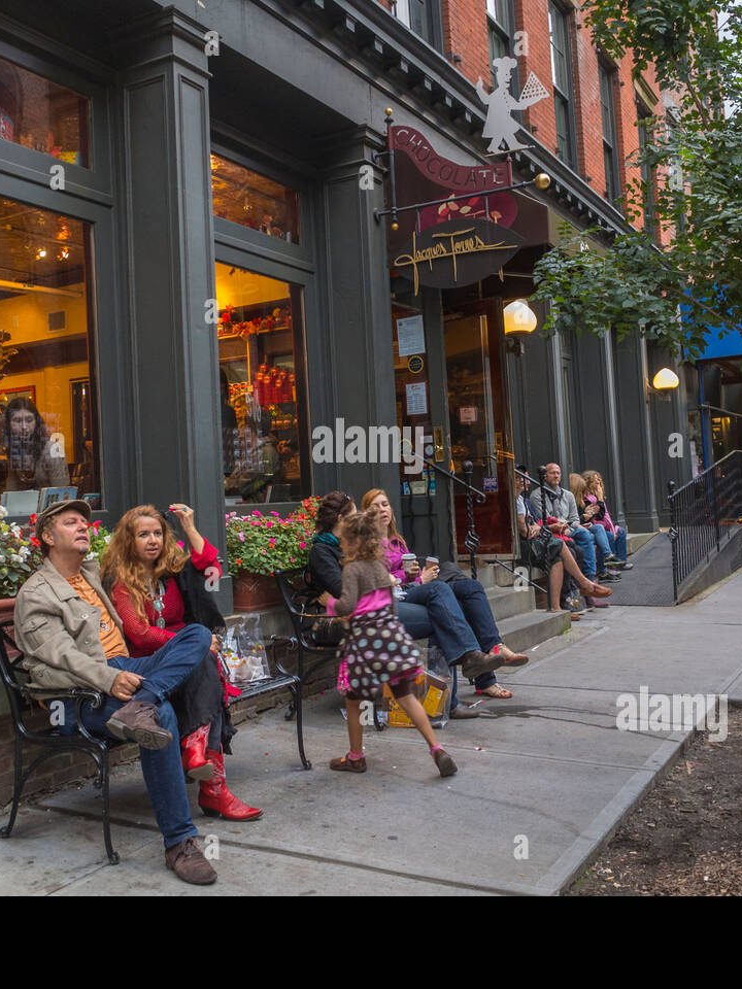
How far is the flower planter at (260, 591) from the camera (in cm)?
644.1
